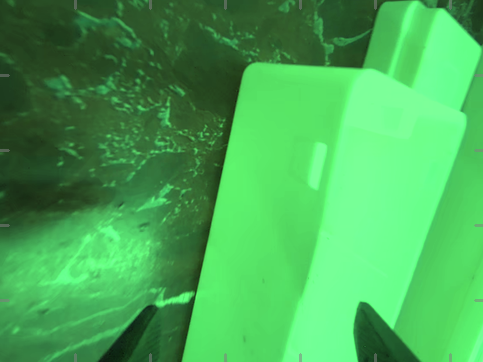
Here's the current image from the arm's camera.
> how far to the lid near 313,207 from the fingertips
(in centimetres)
It's 3.9 cm.
